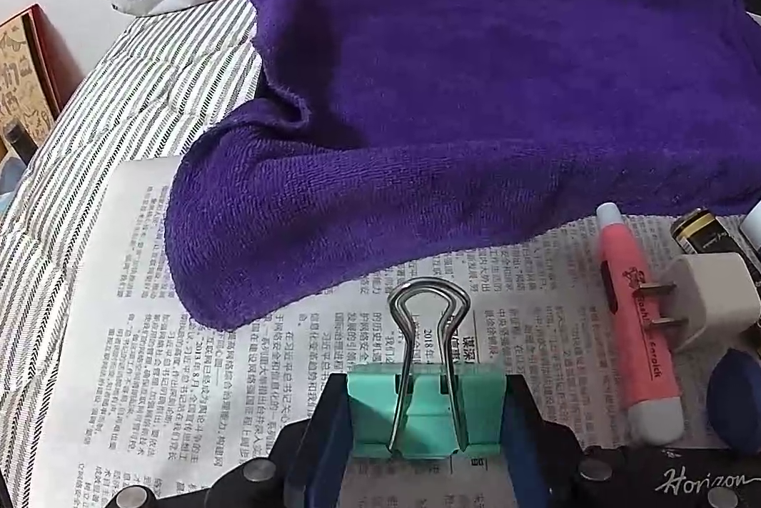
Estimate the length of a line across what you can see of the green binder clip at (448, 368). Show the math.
Physical size ~ 3.9 cm
Edge pixels: (353, 368), (500, 368)
Apparent size = 500 - 353 = 147 px
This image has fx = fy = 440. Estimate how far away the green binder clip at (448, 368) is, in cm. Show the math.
Depth = focal length * physical size / apparent size = 440 * 3.9 / 147 = 11.7 cm
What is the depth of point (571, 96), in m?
0.191
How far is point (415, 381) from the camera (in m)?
0.109
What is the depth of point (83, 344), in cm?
12.6
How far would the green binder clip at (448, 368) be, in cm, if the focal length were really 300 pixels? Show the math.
Depth = focal length * physical size / apparent size = 300 * 3.9 / 147 = 8.0 cm
